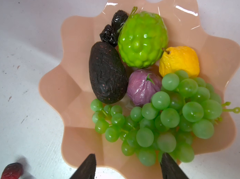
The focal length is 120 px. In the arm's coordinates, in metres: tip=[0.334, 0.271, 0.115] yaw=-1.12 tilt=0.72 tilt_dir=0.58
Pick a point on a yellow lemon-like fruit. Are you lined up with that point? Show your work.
Yellow lemon-like fruit: at (179, 62)
Spot straight below the gripper: (132, 149)
Error right in the picture ≈ 0.060 m
Error up in the picture ≈ 0.093 m
Picture right, in the arm's axes = (cos(yaw), sin(yaw)) = (cos(-1.12), sin(-1.12)) = (0.436, -0.900)
Picture up, in the arm's axes = (-sin(yaw), cos(yaw)) = (0.900, 0.436)
Move = error right * picture right + error up * picture up = 0.060 * (0.436, -0.900) + 0.093 * (0.900, 0.436) = (0.110, -0.013) m
New position = tip + move = (0.334, 0.271) + (0.110, -0.013) = (0.444, 0.258) m
Length of the move = sqrt(0.110^2 + (-0.013)^2) = 0.111 m
Lined up (within 0.02 m)? 0.111 >= 0.02, so no
